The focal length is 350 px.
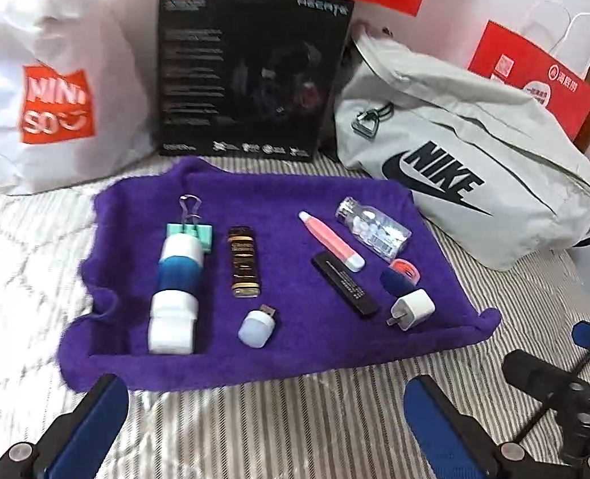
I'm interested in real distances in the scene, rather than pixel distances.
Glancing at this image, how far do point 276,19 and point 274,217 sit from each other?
8.56 inches

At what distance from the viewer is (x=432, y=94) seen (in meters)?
0.369

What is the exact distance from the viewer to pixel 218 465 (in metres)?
0.198

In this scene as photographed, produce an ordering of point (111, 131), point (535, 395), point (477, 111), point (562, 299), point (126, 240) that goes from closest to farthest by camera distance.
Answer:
1. point (535, 395)
2. point (126, 240)
3. point (111, 131)
4. point (477, 111)
5. point (562, 299)

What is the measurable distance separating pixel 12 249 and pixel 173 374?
0.242 meters

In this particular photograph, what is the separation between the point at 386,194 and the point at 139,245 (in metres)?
0.278

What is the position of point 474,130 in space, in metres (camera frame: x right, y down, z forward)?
(0.213, -0.133, 0.362)

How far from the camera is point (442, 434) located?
80mm

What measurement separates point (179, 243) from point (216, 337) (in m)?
0.083

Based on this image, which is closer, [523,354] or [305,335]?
[523,354]

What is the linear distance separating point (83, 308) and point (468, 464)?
30.0cm

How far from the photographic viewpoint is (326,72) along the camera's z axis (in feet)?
1.228

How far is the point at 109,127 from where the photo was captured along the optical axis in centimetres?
32.1

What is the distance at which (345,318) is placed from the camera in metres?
0.300

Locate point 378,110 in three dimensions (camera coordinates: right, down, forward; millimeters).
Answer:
(106, -164, 410)

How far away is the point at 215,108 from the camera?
387 mm

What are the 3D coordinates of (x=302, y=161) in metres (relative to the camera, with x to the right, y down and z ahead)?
(0.011, -0.106, 0.466)

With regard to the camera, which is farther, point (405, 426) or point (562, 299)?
point (562, 299)

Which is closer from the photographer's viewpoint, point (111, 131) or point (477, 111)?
point (111, 131)

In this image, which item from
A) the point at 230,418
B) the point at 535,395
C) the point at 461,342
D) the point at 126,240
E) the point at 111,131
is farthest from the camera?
the point at 111,131

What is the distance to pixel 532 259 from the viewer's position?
444 millimetres

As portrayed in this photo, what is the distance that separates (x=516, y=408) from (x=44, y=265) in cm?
49.3

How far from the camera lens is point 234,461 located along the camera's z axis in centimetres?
20.3
